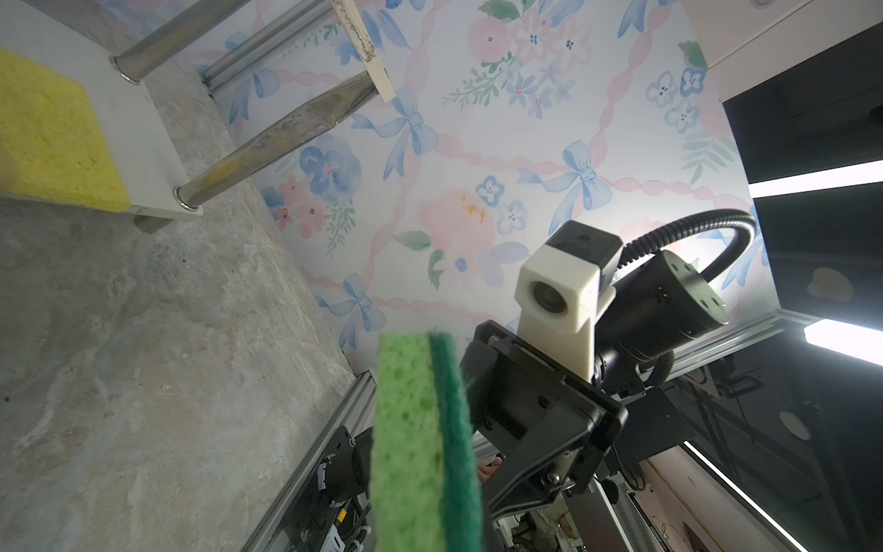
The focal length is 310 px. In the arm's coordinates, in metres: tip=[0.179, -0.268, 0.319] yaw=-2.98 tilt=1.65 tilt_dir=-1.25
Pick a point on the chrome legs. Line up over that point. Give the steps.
Chrome legs: pixel (267, 143)
Going straight down, the gripper lands: below the image
Error right in the image: about -0.195 m
Error up in the image: about 0.309 m
Image right, in the arm's axes = (cos(yaw), sin(yaw)) = (cos(-2.98), sin(-2.98)) = (-0.987, -0.161)
Image up, in the arm's axes = (-sin(yaw), cos(yaw)) = (0.161, -0.987)
Move = error right * image right + error up * image up = -0.195 * (-0.987, -0.161) + 0.309 * (0.161, -0.987) = (0.242, -0.274) m
Goal = tip + move = (0.179, -0.268) + (0.242, -0.274) = (0.421, -0.542) m
Length of the move = sqrt(0.242^2 + (-0.274)^2) = 0.366 m
Lined up before the move (within 0.02 m)? 0.366 >= 0.02, so no
